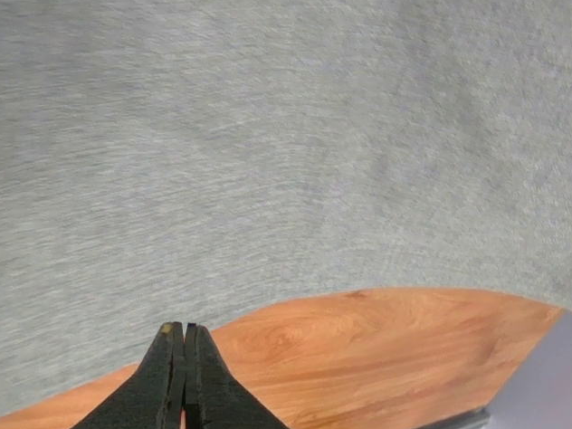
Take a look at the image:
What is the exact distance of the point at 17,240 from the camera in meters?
0.20

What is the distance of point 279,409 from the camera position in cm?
42.9

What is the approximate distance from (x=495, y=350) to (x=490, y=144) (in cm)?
45.0

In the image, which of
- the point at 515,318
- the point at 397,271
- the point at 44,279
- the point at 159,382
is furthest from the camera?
the point at 515,318

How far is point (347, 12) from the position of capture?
25.5cm

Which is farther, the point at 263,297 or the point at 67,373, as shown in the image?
the point at 263,297

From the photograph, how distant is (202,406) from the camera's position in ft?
0.29

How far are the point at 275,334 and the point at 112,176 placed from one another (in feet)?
0.59

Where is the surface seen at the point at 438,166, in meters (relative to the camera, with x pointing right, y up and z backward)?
(0.081, 0.025, -0.340)

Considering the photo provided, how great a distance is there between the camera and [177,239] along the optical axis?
0.848ft

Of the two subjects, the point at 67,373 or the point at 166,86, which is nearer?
the point at 166,86

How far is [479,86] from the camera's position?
1.007 feet

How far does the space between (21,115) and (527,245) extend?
283 mm

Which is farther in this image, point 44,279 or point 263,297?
point 263,297

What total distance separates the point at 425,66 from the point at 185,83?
131 mm

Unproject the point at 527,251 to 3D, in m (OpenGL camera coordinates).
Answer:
(0.134, -0.022, -0.357)

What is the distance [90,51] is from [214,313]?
0.535 feet

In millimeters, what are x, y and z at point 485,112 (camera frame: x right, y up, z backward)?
(96, 49, -315)

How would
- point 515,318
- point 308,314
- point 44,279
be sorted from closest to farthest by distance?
point 44,279
point 308,314
point 515,318

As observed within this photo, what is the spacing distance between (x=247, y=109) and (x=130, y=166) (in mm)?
55

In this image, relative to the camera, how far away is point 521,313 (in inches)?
27.28

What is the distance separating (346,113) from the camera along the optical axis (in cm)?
29.0

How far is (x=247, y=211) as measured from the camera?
0.922 ft
